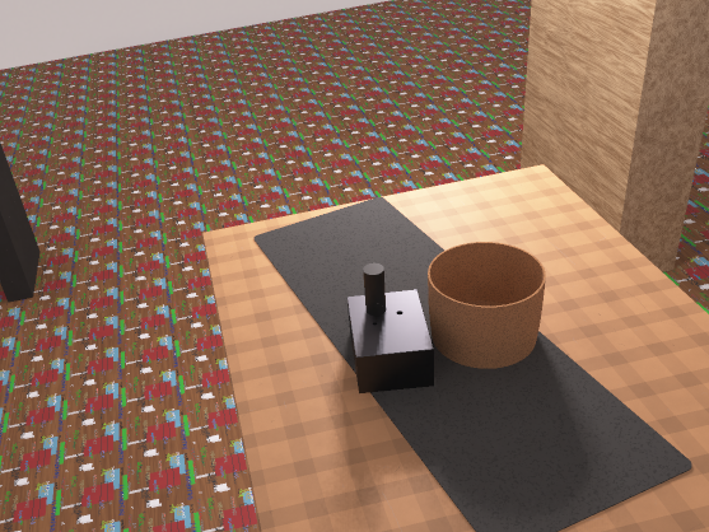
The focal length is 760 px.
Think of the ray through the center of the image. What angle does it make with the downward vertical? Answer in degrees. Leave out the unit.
56
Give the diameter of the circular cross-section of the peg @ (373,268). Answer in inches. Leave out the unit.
0.9
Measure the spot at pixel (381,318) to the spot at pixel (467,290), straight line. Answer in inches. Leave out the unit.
5.6
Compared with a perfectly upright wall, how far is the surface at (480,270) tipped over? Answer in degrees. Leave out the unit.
1
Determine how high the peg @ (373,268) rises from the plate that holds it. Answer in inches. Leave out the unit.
2.3
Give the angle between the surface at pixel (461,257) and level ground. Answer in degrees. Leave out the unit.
90
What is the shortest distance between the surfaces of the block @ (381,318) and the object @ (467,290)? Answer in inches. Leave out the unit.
0.3
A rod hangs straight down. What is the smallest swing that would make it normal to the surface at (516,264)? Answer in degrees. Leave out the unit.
90
